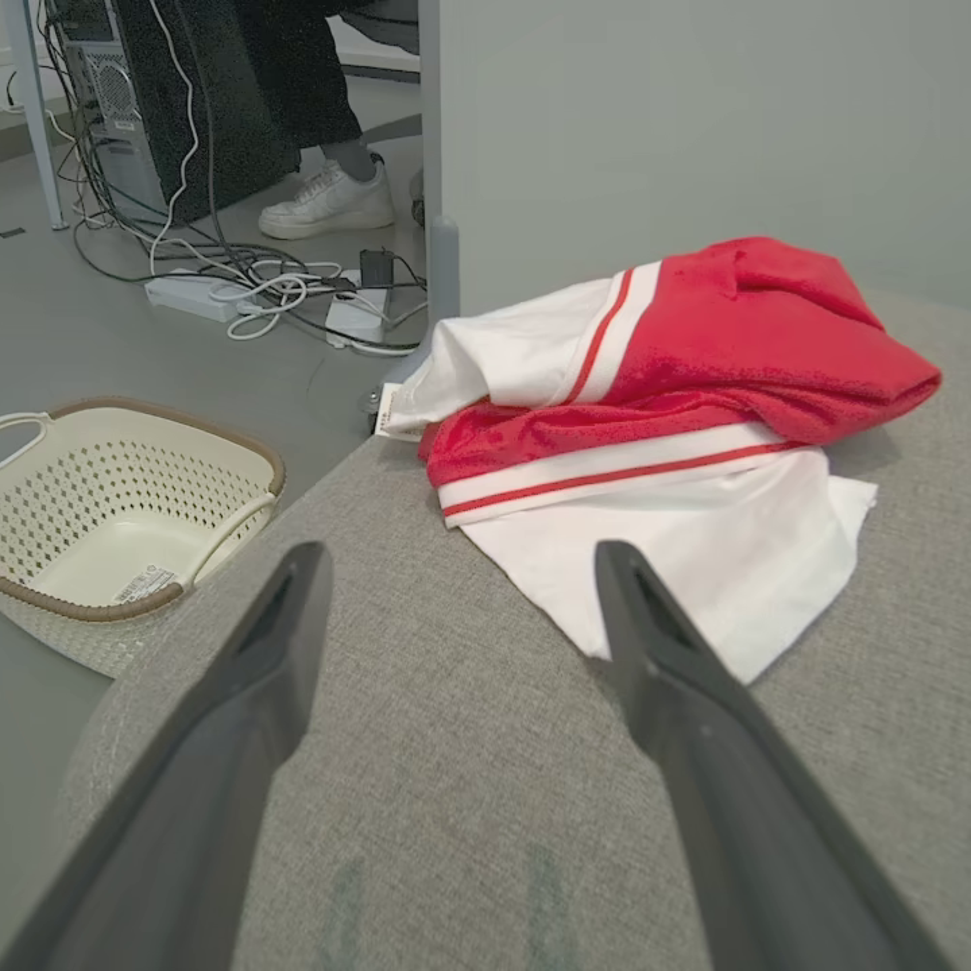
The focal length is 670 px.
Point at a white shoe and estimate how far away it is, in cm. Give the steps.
Pixel: (343, 204)
Opposite edges: (267, 206), (389, 189)
Apparent size = sqrt((389 - 267)^2 + (206 - 189)^2) = 123 px
Physical size ≈ 26.6 cm
Depth = focal length * physical size / apparent size = 670 * 26.6 / 123 = 144.9 cm
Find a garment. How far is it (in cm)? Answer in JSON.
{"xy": [623, 406], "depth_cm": 23.6}
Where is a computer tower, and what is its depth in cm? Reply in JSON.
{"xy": [127, 82], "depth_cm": 120.6}
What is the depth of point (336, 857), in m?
0.172
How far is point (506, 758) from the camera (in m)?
0.182
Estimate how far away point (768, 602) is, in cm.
18.5
